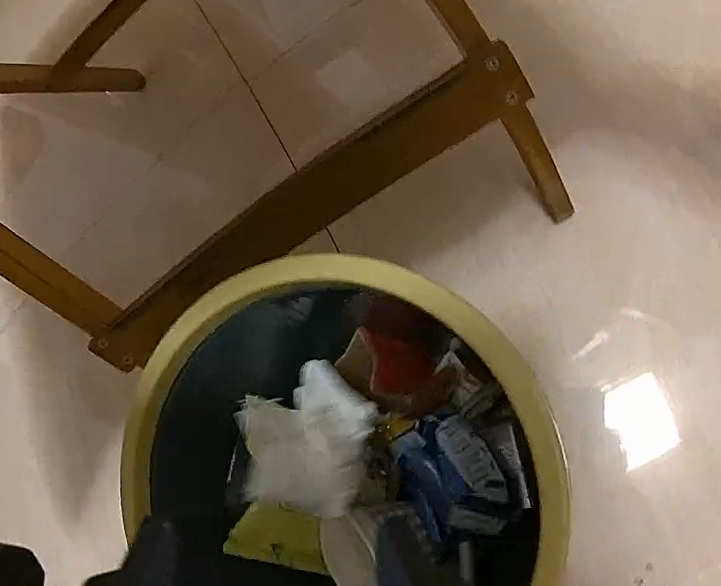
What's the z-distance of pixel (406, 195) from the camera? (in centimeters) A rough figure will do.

Somewhere near 51 cm.

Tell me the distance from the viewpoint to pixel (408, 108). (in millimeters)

Looks like 338 mm.

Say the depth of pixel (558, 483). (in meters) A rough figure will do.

I'd say 0.19 m.

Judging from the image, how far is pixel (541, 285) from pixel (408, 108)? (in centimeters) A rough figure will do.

About 20 cm apart.

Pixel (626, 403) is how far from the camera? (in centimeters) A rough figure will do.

Pixel (626, 403) sits about 40 cm away.

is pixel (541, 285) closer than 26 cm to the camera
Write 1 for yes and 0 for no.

0

